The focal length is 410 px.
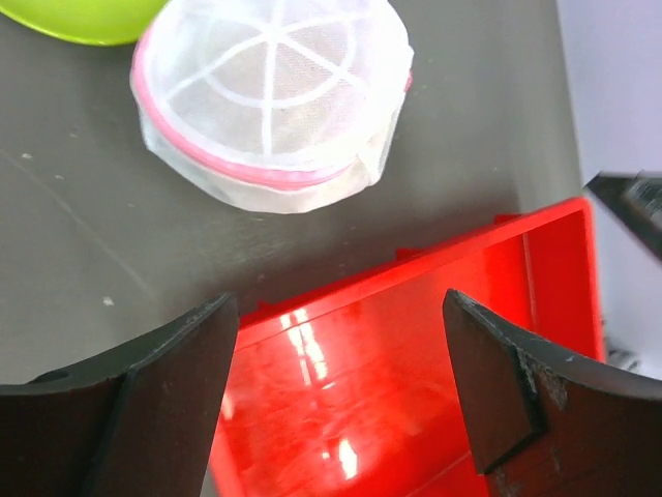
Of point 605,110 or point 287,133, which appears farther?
point 605,110

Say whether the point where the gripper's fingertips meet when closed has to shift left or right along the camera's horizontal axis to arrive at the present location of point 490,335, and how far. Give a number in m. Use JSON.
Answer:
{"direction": "right", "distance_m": 0.038}

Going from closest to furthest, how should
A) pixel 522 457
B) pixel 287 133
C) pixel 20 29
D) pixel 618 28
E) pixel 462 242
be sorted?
pixel 522 457 < pixel 287 133 < pixel 20 29 < pixel 462 242 < pixel 618 28

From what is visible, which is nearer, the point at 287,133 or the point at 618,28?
the point at 287,133

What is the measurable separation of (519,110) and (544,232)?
0.492 ft

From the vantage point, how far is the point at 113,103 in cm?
27.7

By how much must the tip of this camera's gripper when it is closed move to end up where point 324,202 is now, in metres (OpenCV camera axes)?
(-0.009, -0.050, 0.118)

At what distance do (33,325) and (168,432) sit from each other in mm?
238

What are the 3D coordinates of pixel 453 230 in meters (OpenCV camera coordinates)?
(0.128, -0.021, 0.443)

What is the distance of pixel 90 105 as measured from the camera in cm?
27.1

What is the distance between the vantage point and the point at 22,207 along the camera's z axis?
0.842ft

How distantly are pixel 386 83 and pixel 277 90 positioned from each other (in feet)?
0.210

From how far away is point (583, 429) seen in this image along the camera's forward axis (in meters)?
0.062

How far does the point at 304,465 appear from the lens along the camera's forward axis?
0.368 meters

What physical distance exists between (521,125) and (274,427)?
43.4cm

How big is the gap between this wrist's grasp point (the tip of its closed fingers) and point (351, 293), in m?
0.143

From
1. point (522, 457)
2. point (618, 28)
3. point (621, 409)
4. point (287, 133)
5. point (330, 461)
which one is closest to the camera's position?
point (621, 409)

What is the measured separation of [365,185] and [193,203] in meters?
0.131

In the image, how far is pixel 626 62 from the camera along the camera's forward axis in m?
0.517

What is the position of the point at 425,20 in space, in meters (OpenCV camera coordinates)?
(0.090, -0.231, 0.404)

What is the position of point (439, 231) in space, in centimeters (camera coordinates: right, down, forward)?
(11.0, -1.9, 43.2)

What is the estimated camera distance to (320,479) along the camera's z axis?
37.7 cm

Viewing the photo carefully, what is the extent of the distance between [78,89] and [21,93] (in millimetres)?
31

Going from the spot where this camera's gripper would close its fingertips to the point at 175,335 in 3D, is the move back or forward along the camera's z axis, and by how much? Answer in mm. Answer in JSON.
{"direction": "back", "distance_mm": 49}

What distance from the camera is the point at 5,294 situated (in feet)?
0.839

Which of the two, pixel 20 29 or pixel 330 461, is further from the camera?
pixel 330 461

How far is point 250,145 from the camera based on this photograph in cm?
21.0
